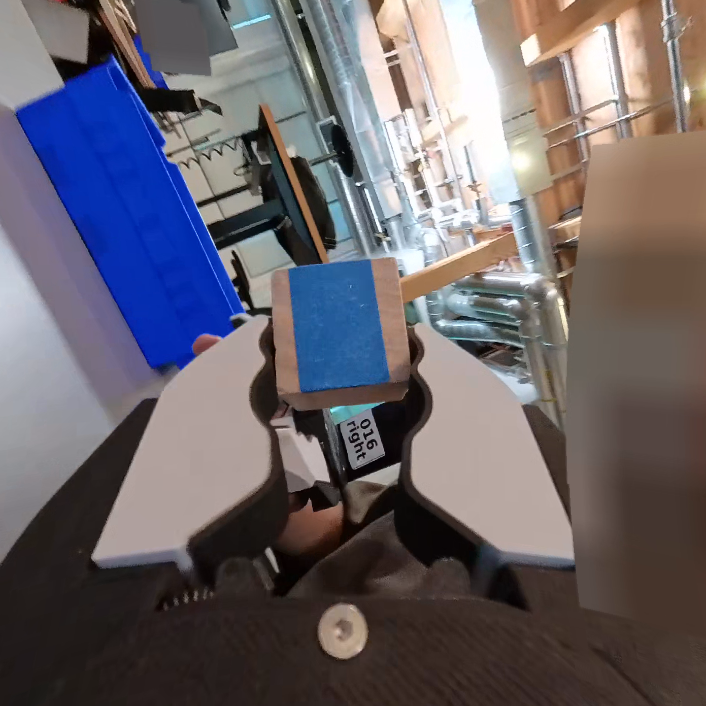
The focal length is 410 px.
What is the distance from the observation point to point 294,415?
27.9 centimetres

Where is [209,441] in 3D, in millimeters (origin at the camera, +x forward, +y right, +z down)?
(81, -29, 18)

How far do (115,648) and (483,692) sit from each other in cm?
4.3

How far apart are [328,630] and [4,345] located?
25.1cm

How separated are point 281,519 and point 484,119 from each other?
3135 mm

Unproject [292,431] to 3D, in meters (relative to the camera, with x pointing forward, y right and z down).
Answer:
(0.193, -0.029, 0.037)

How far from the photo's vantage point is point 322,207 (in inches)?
71.37

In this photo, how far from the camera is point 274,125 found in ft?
5.410

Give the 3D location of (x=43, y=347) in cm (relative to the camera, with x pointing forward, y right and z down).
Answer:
(25.4, -19.4, -0.4)

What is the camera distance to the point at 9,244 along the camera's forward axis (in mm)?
267

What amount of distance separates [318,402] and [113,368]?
11.10 inches

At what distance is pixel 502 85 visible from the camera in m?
2.503

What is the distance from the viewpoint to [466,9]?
2421 millimetres

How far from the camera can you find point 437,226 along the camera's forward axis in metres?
4.254

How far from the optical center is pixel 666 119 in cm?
249.2

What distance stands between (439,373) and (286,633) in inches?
2.60

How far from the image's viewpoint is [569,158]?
10.547 feet
